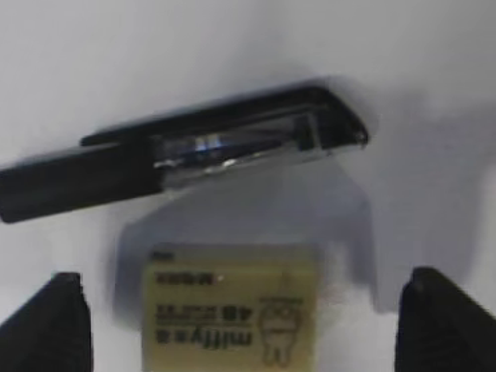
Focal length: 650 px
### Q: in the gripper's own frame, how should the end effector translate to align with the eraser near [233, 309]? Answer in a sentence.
Move 0.0 inches left and 0.1 inches down to align with the eraser near [233, 309].

